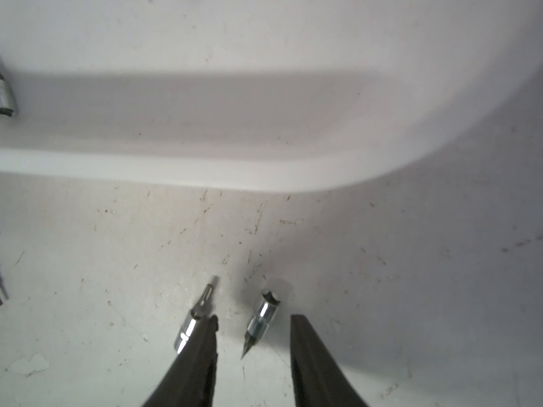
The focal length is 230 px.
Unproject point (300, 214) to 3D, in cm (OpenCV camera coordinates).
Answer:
(1.3, 0.5, 10.8)

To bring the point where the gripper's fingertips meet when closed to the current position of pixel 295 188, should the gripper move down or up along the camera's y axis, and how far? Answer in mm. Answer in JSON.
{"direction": "up", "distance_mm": 55}

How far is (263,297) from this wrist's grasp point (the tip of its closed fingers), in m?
0.016

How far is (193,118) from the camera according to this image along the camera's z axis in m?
0.108

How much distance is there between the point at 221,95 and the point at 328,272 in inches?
3.62

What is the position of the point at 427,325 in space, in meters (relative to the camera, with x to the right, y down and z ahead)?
(0.066, 0.048, 0.105)

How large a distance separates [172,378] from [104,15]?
15.7 cm

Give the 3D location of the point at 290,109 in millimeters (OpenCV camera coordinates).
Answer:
(8, -39, 102)

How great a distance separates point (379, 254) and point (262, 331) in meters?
0.063

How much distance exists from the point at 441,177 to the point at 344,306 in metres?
0.065

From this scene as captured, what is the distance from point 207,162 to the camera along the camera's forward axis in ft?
0.363

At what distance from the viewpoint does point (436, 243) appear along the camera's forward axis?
0.336 ft

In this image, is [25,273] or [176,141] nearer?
[176,141]

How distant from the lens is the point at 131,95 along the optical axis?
110mm

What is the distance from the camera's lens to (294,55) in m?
0.100

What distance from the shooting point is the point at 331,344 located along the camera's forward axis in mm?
110

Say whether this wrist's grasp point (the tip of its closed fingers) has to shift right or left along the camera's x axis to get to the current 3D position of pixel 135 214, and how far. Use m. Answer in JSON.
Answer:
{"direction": "left", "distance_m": 0.066}

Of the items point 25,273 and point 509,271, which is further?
point 25,273

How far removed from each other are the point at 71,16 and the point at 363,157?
0.167 m

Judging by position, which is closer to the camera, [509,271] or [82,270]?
[509,271]

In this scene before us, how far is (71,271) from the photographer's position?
0.125m

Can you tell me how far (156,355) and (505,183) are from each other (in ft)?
0.585

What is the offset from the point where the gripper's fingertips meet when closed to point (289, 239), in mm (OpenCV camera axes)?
(16, -33, 14)

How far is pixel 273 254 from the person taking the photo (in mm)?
111

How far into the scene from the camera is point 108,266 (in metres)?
0.122
